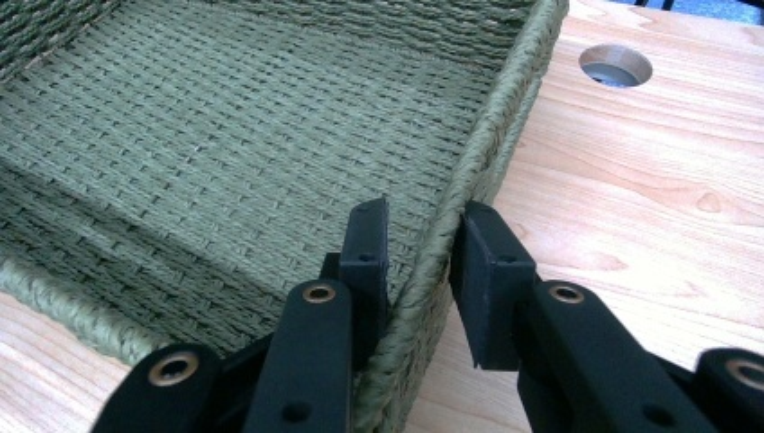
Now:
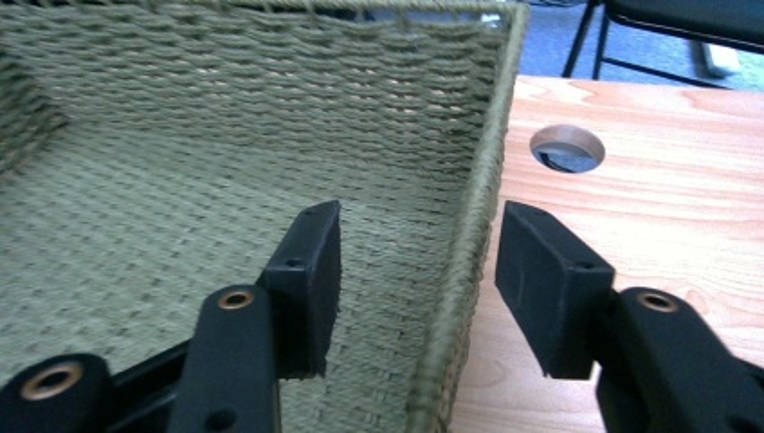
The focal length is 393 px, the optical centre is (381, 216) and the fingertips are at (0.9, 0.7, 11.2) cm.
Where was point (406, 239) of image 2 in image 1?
[450, 120]
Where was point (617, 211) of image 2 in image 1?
[653, 123]
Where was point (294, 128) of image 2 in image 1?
[358, 10]
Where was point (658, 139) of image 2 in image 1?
[709, 67]
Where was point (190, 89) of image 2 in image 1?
out of view
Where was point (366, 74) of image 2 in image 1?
out of view
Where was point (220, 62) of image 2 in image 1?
out of view
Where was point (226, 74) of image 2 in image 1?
out of view
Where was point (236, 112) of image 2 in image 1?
out of view
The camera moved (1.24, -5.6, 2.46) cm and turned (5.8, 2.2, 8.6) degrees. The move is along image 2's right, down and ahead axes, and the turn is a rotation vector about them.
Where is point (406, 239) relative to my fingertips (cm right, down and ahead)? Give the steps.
Match in image 1: (450, 120)
Lens distortion: small
Without the rotation = (450, 120) rotated by (-5.8, -2.2, -8.6) degrees = (422, 154)
Disparity in y = 154 - 239 = -85 px
Pixels from centre = 154 - 216 = -62 px
Depth = (focal length * move down - pixels from centre * move ahead) / disparity = (393 * (-5.6) - (-62) * 2.46) / (-85) = (-2200.8 - (-152.52)) / (-85) = -2048.28 / (-85) = 24.1 cm
Right of the camera = (x - centre x) * depth / focal length = (406 - 381) * 24.1 / 393 = 1.5 cm
Down from the camera = (y - centre y) * depth / focal length = (239 - 216) * 24.1 / 393 = 1.4 cm
From the fingertips = (right, down, depth) - fingertips = (1.5, 1.4, 24.1) - (0.9, 0.7, 11.2) = (0.6, 0.7, 12.9) cm
Between the fingers? no
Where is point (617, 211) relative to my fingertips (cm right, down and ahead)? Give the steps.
Match in image 1: (653, 123)
Lens distortion: small
Without the rotation = (653, 123) rotated by (-5.8, -2.2, -8.6) degrees = (612, 129)
Disparity in y = 129 - 211 = -82 px
Pixels from centre = 129 - 216 = -87 px
Depth = (focal length * move down - pixels from centre * move ahead) / disparity = (393 * (-5.6) - (-87) * 2.46) / (-82) = (-2200.8 - (-214.02)) / (-82) = -1986.78 / (-82) = 24.2 cm
Right of the camera = (x - centre x) * depth / focal length = (617 - 381) * 24.2 / 393 = 14.5 cm
Down from the camera = (y - centre y) * depth / focal length = (211 - 216) * 24.2 / 393 = -0.3 cm
From the fingertips = (right, down, depth) - fingertips = (14.5, -0.3, 24.2) - (0.9, 0.7, 11.2) = (13.6, -1.0, 13.0) cm
Between the fingers? no
